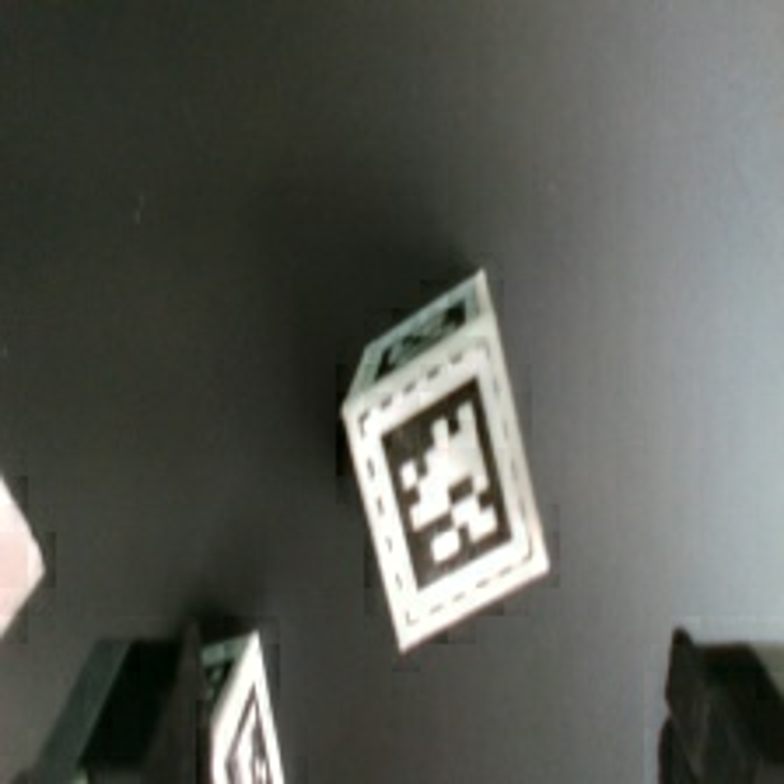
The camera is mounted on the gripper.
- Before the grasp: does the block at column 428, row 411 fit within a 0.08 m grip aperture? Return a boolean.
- true
